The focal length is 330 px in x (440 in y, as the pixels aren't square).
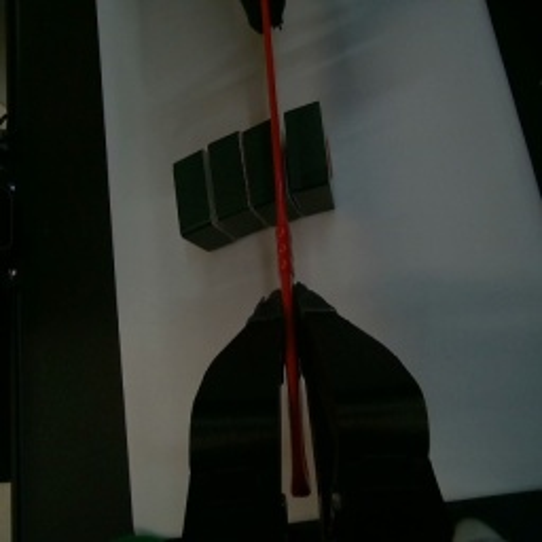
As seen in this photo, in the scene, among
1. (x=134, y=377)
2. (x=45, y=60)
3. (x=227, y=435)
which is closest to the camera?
(x=227, y=435)

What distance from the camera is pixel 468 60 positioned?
19.6 centimetres

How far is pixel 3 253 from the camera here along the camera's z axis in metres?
0.283

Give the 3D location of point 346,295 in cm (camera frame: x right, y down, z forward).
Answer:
(4.5, 1.1, 20.3)

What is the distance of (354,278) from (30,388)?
26.5cm

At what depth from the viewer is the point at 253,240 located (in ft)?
0.737

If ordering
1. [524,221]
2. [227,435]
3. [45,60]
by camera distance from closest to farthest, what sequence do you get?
[227,435] < [524,221] < [45,60]

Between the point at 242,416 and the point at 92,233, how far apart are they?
24.4 cm

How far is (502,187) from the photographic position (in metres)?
0.184

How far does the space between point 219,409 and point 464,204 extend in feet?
0.581

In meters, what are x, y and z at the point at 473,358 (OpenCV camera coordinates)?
(0.110, 0.036, 0.180)

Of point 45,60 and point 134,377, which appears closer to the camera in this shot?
point 134,377

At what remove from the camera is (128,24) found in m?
0.277

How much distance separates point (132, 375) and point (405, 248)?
0.652ft

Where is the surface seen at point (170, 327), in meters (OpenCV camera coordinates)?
(-0.073, 0.030, 0.236)

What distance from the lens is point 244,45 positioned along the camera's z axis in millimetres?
242

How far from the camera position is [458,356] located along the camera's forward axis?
182 millimetres

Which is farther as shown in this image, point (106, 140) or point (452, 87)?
point (106, 140)

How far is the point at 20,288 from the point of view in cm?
28.2

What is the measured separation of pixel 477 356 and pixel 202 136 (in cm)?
20.8

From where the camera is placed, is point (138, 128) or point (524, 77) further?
point (138, 128)

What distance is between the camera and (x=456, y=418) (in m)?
0.179

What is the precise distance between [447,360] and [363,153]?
105 mm
